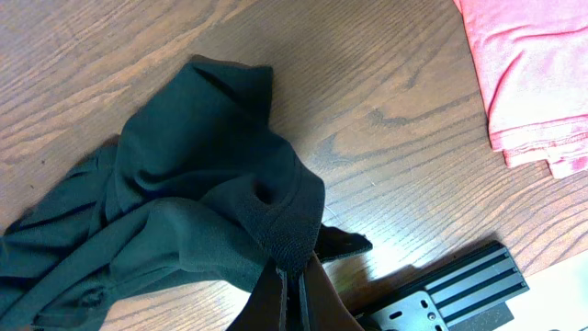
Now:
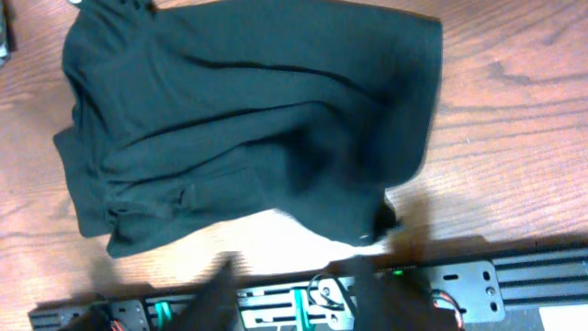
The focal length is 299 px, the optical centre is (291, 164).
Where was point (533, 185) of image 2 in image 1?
[437, 207]
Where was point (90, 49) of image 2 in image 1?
out of view
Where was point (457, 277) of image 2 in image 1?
[401, 313]
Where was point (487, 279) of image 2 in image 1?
[425, 306]
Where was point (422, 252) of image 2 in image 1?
[365, 295]
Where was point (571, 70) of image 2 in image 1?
[434, 105]
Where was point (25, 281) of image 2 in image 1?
out of view
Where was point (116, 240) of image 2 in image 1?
out of view
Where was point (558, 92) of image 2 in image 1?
[430, 125]
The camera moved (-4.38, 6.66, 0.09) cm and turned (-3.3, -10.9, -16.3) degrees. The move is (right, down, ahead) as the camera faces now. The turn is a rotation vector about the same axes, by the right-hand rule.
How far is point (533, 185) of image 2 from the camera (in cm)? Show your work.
Match in image 1: (437, 207)
Lens distortion: small
Without the rotation = (437, 207) rotated by (3.3, 10.9, 16.3) degrees = (494, 246)
Parallax in y = 246 − 185 = 61 px
Pixels from centre = 246 − 164 = 82 px
Depth = (focal length × move down − pixels from centre × move ahead) / parallax = (299 × 6.66 − 82 × 0.09) / 61 = (1991.34 − 7.38) / 61 = 1983.96 / 61 = 32.5 cm
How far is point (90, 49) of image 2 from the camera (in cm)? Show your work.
Match in image 1: out of view, so can't triangulate
Depth by eye ≈ 48.1 cm
